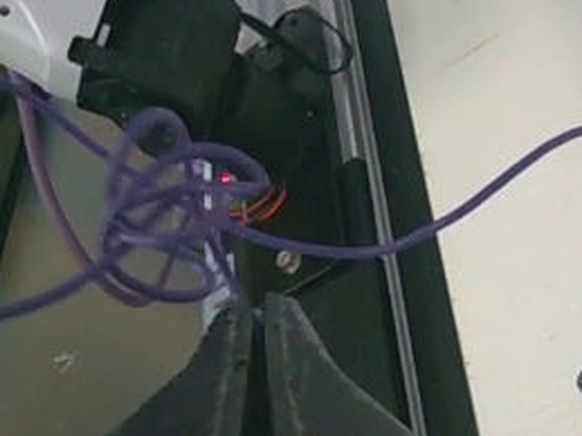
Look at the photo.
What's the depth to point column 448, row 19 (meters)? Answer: 0.477 meters
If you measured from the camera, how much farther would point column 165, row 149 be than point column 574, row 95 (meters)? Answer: 0.076 meters
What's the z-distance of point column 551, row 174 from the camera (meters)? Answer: 0.388 meters
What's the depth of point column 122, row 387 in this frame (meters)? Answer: 0.560 meters
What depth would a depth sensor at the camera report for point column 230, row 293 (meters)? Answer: 0.512 meters
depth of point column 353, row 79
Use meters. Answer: 0.510 meters
